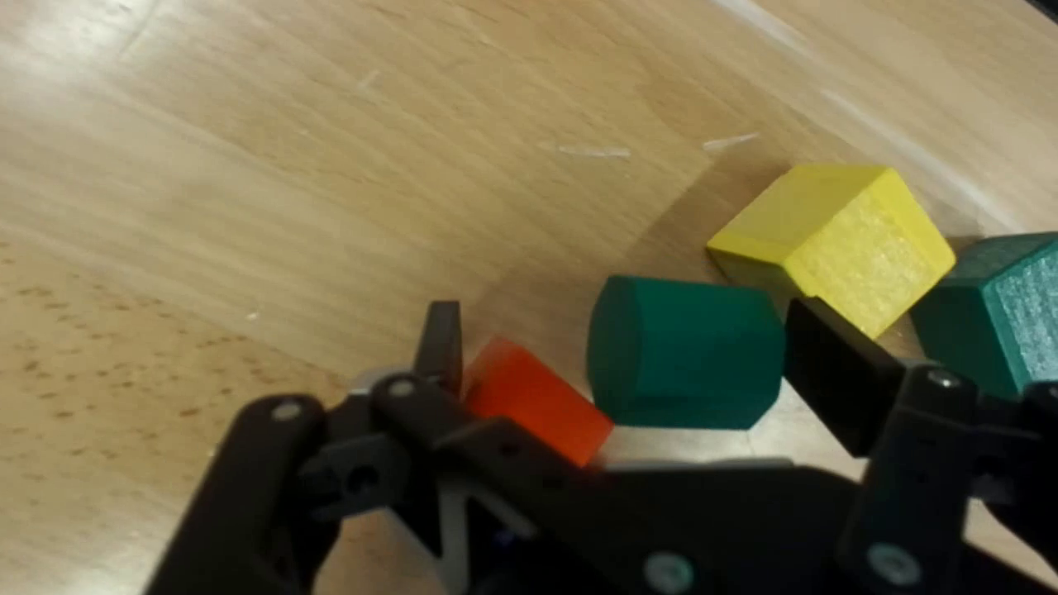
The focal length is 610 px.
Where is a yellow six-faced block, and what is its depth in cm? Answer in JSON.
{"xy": [826, 240], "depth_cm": 15.2}
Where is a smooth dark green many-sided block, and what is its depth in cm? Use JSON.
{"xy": [687, 352], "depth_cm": 14.0}
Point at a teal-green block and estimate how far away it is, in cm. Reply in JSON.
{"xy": [1007, 306], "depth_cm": 17.3}
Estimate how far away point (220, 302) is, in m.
0.15
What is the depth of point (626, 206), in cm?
17.7
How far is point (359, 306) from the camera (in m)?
0.16
